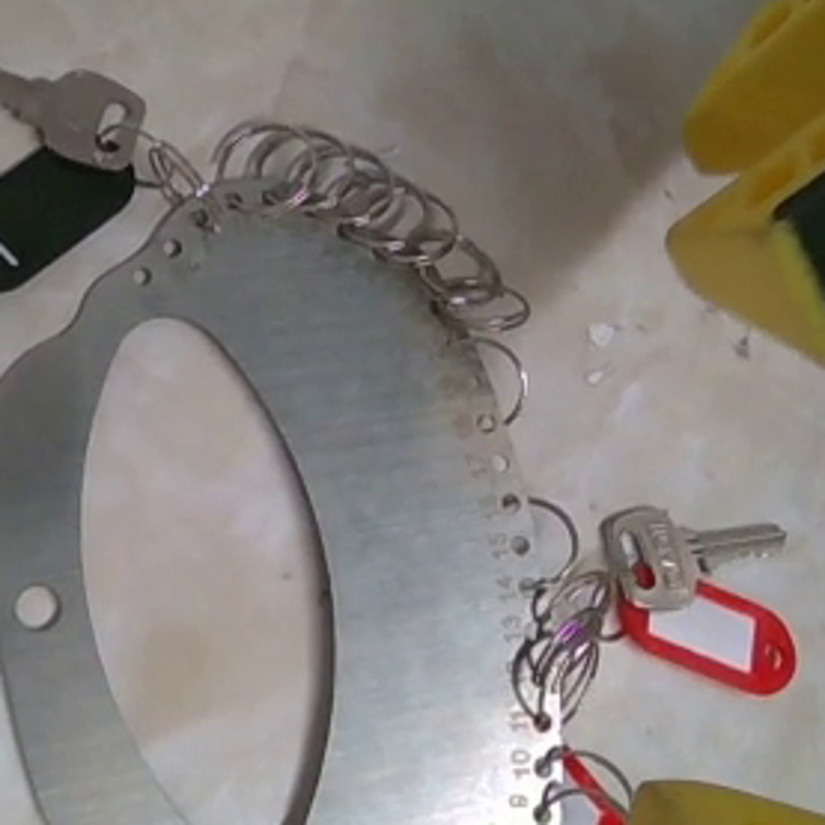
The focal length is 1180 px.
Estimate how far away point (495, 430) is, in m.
0.279
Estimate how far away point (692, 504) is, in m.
0.291
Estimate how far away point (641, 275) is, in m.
0.302
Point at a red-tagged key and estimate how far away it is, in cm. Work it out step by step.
Pixel: (722, 635)
Endpoints: (694, 671), (726, 591)
Span in pixels = sqrt((726 - 694)^2 + (671 - 591)^2) = 86 px
True span ≈ 2.2 cm
Distance from the camera = focal length * true span / span in pixels = 1180 * 2.2 / 86 = 30.2 cm
